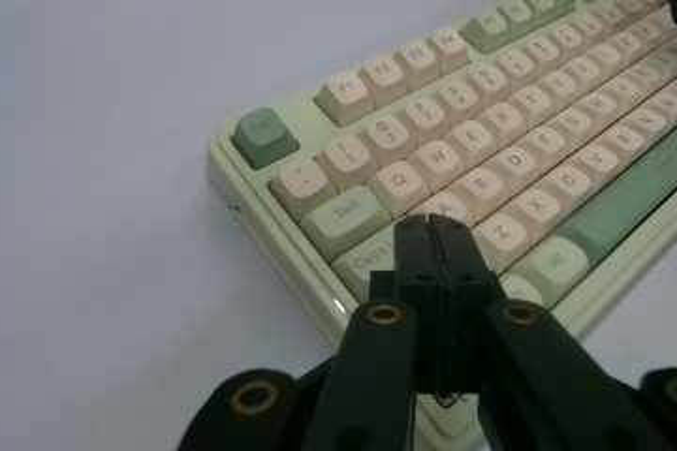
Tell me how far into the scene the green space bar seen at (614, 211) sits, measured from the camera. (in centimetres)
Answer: Approximately 14.8cm.
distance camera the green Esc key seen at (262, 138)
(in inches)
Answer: Approximately 5.7in.
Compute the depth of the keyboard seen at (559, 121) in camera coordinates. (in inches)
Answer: Somewhere near 6.7in.
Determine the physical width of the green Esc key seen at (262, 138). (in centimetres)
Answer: 1.8cm or so.
